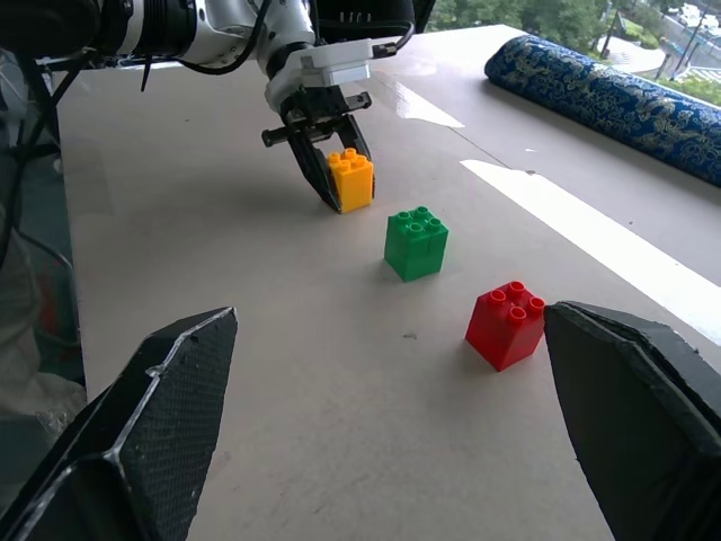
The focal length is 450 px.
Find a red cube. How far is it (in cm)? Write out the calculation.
Location: (506, 322)
Opposite edges: (478, 352), (535, 295)
Apparent size = sqrt((535 - 478)^2 + (352 - 295)^2) = 81 px
True size: about 4.7 cm
Distance from the camera = focal length * true size / apparent size = 450 * 4.7 / 81 = 26.1 cm
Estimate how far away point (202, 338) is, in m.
0.082
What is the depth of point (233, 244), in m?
0.336
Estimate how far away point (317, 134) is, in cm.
37.2
